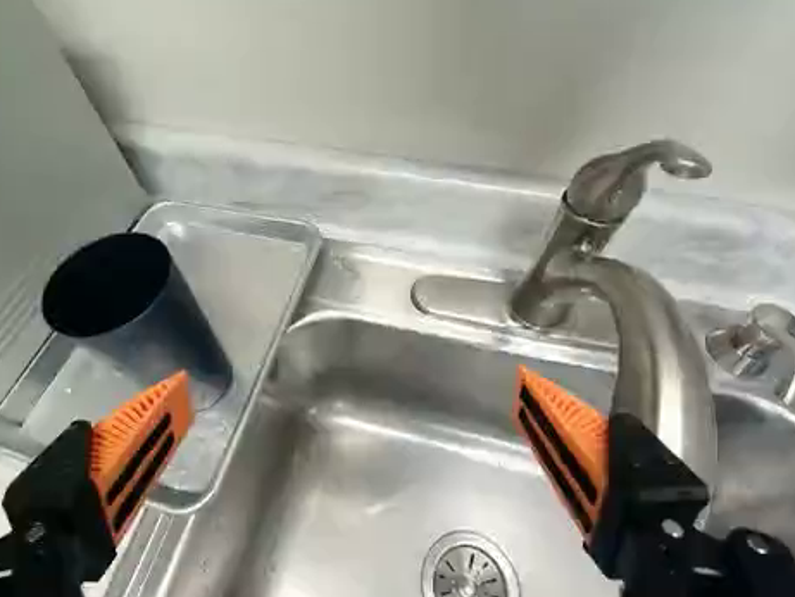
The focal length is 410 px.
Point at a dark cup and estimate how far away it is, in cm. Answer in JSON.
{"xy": [119, 297], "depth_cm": 33.1}
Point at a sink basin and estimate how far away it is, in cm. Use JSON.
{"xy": [385, 496], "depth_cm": 53.4}
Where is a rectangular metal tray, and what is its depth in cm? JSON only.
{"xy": [247, 263], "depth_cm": 49.8}
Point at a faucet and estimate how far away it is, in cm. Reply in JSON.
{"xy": [661, 370], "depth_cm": 19.3}
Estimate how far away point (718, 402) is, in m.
0.39
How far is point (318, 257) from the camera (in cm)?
50.0
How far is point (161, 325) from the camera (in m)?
0.28
